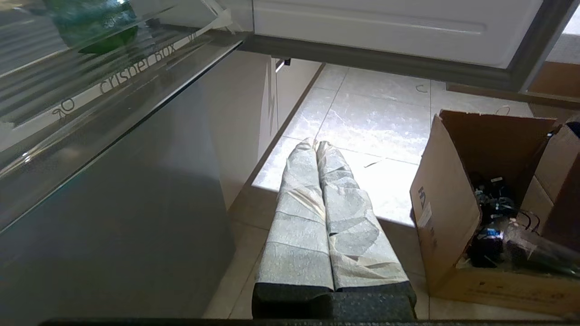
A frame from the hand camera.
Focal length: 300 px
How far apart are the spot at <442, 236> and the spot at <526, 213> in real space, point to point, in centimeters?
47.0cm
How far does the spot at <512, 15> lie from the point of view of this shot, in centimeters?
32.8cm
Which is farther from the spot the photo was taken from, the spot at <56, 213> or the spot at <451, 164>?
the spot at <451, 164>
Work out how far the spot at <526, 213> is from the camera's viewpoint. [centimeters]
113.4cm
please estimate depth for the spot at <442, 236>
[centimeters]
93.8cm
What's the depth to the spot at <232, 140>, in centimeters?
108.6cm
